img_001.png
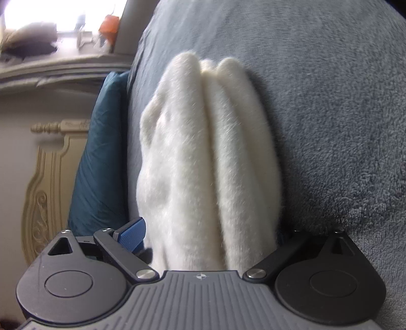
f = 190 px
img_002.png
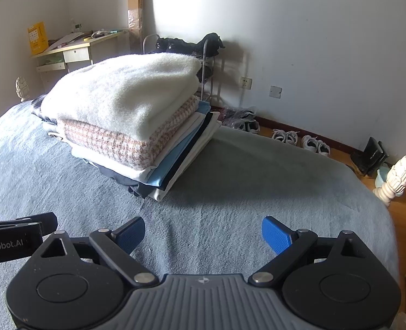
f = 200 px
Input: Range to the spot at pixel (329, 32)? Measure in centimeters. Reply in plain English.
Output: Around 91.3 cm.
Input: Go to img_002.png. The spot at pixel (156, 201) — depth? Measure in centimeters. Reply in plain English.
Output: 40.2 cm.
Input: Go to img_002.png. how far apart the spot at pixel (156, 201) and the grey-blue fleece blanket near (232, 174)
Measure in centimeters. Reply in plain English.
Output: ~18.5 cm
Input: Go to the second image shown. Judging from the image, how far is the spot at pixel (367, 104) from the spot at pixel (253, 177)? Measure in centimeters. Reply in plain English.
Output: Around 138.3 cm, point to point.
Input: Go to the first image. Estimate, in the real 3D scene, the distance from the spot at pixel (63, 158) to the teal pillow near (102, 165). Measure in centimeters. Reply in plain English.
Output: ~81.1 cm
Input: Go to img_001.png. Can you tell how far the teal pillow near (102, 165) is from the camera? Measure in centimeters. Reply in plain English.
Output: 75.7 cm, roughly.
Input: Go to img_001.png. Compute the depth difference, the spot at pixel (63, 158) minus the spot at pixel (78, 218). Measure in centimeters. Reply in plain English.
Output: About 38.1 cm further away.
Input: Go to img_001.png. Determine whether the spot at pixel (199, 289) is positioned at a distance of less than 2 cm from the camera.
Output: No
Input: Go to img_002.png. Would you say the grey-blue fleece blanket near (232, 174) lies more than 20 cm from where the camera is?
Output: Yes
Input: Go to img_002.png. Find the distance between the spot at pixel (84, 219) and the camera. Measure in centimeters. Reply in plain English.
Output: It's about 35.1 cm away.
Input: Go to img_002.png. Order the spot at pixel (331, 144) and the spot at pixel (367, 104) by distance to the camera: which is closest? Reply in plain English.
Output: Looks like the spot at pixel (367, 104).
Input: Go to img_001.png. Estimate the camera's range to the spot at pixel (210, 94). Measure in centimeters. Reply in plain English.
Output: The depth is 12.6 cm.
